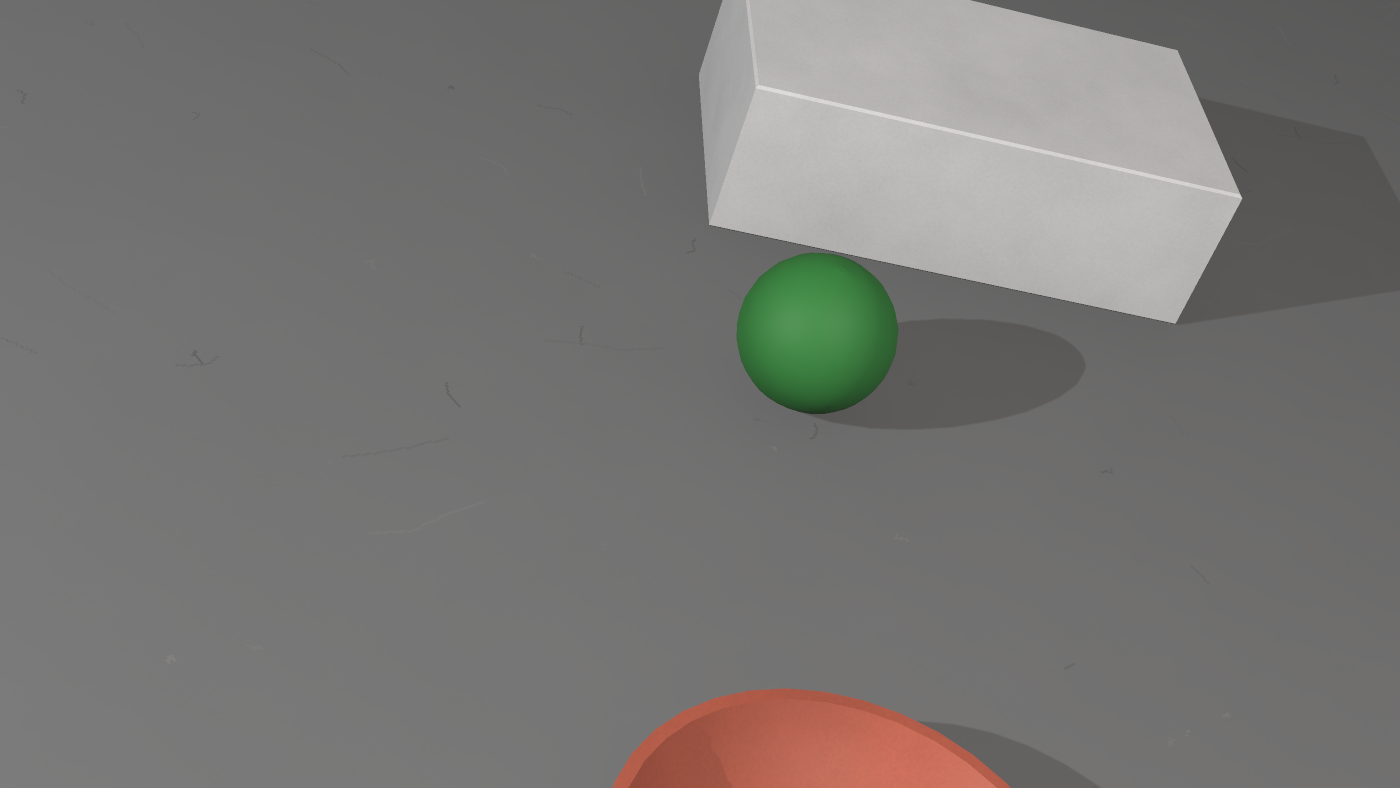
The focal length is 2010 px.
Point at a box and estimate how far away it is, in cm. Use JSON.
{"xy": [966, 147], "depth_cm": 58.5}
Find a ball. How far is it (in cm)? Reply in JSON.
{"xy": [817, 333], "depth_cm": 51.3}
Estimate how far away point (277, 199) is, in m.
0.55
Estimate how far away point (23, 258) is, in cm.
50.3
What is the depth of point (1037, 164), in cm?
58.9
